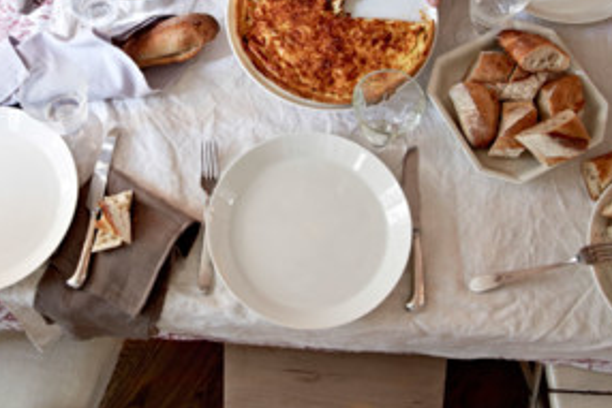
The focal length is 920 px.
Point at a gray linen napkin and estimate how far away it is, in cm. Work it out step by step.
Pixel: (116, 270)
Endpoints: (63, 325), (176, 210)
Size in the image = sqrt((176 - 63)^2 + (325 - 210)^2) = 161 px
Physical size: about 19.8 cm
Depth = focal length * physical size / size in the image = 920 * 19.8 / 161 = 113.1 cm
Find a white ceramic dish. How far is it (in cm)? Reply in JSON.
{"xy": [362, 1], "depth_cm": 129.4}
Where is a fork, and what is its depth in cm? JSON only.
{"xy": [576, 259], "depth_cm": 110.8}
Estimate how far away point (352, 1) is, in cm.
129.6
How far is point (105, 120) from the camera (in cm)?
123.0
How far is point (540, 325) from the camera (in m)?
1.100
